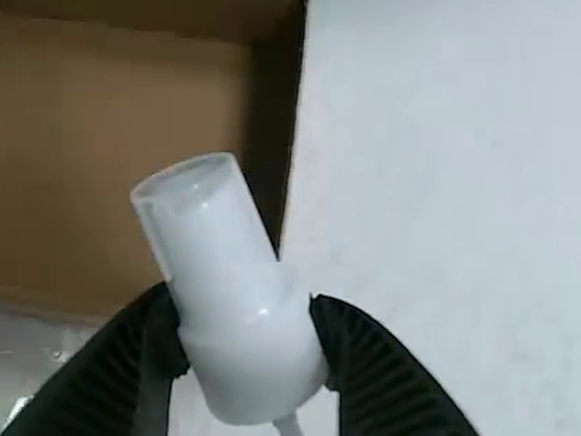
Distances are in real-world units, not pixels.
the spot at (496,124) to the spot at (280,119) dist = 106 millimeters
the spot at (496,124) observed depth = 312 millimeters
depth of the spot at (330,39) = 326 millimeters
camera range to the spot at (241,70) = 311 millimeters
